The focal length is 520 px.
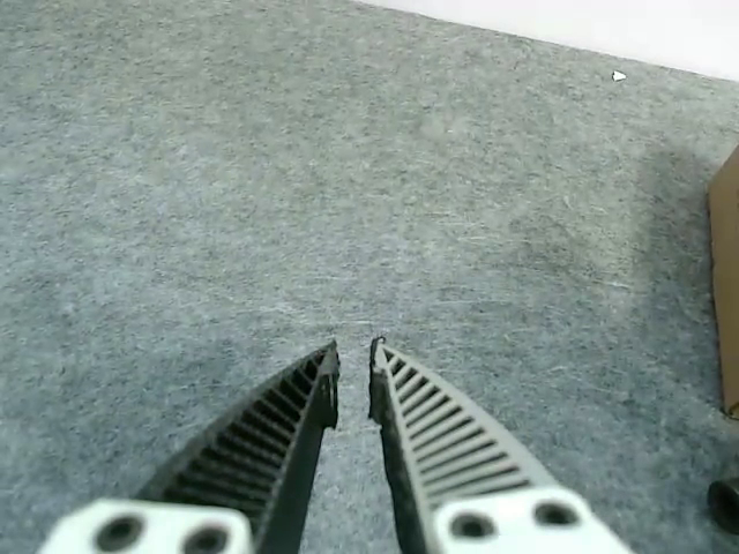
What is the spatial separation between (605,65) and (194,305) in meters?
0.346

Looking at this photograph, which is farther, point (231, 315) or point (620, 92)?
point (620, 92)

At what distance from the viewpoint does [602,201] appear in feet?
0.977

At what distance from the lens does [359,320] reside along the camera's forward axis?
0.779 ft

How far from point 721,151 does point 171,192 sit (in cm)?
33.8

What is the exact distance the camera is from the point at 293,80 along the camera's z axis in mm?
358

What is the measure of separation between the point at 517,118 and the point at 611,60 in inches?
4.60

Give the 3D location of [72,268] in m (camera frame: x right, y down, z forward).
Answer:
(-0.141, -0.004, 0.248)

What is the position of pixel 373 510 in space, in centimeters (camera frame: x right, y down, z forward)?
(0.1, 8.3, 18.6)

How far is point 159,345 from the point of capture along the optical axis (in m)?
0.224

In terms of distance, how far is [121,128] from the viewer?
315 millimetres

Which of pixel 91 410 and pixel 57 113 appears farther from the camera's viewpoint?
pixel 57 113

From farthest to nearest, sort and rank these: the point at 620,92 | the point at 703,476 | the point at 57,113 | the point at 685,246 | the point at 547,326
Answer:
the point at 620,92, the point at 57,113, the point at 685,246, the point at 547,326, the point at 703,476

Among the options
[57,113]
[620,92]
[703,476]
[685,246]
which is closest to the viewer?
[703,476]

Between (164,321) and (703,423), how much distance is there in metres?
0.233

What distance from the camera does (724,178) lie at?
0.943 feet

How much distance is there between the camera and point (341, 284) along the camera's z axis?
0.250 metres

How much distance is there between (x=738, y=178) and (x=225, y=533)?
0.994ft

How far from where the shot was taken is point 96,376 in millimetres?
214

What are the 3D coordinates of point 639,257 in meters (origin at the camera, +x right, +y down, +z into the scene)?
(0.140, -0.010, 0.272)

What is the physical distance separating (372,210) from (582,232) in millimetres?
114

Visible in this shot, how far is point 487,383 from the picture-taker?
8.68 inches
